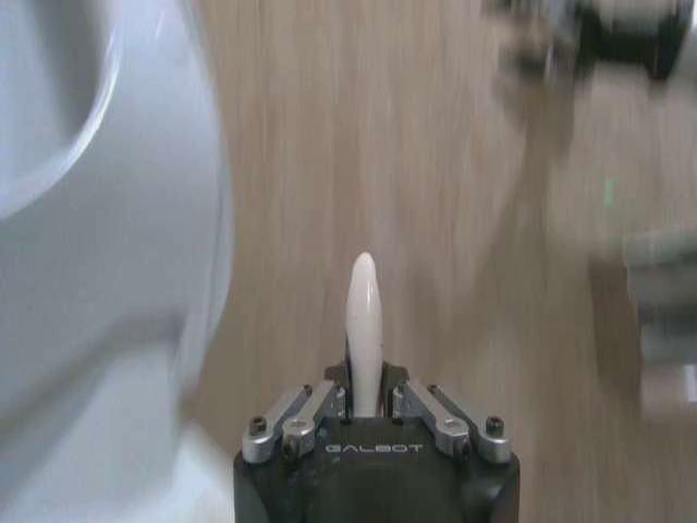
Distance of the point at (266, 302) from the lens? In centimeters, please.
Roughly 56.4 centimeters
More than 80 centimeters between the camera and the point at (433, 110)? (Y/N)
N
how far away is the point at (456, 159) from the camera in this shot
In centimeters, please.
Roughly 50.5 centimeters
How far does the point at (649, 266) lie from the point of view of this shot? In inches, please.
Roughly 14.2 inches
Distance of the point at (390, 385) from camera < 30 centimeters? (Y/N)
Y
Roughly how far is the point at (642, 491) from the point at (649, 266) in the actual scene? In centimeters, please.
Roughly 23.1 centimeters
